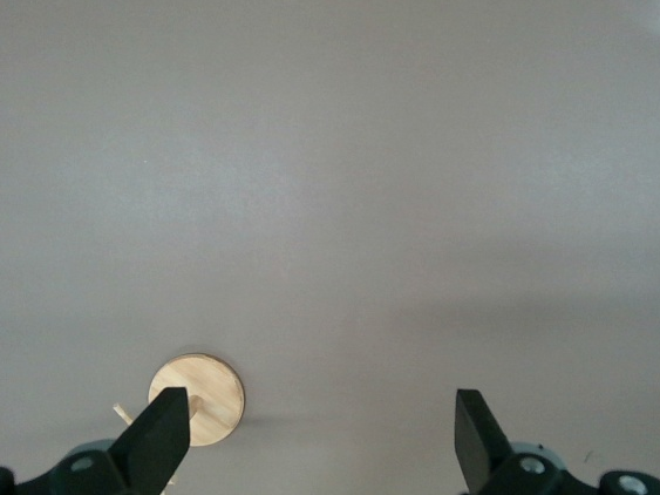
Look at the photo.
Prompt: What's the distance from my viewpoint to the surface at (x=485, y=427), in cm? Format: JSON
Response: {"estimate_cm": 12.0}

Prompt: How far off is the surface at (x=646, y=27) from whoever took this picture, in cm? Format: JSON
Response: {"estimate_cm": 57.4}

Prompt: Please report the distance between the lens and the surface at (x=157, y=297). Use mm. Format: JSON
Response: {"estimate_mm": 645}

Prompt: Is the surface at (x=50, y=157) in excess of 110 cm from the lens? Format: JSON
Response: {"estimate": false}

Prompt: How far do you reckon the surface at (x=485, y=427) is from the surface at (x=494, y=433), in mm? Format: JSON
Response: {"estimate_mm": 3}

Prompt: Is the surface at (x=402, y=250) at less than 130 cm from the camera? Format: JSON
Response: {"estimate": true}

